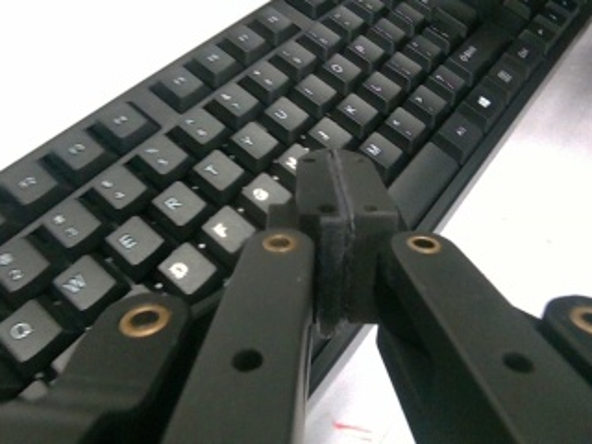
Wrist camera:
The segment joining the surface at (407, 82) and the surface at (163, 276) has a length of 5.2 in.
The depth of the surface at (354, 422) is 5.1 in.
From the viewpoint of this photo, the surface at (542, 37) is 8.3 in away.
